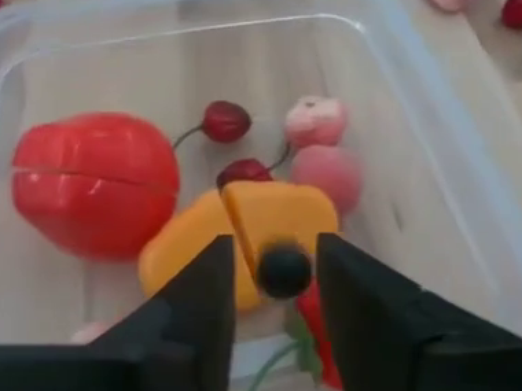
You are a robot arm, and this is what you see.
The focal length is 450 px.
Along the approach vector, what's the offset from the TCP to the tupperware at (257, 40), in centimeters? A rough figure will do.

Around 18 cm to go.

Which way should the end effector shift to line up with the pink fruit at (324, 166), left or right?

That's right.

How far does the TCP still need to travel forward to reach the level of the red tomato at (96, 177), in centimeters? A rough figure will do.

It's 4 cm.

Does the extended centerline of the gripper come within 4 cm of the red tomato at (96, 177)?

no

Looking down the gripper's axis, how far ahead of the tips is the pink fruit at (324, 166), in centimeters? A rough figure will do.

7 cm forward.

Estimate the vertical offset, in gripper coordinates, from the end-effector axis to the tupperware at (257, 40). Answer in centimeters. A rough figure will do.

Go 4 cm up.

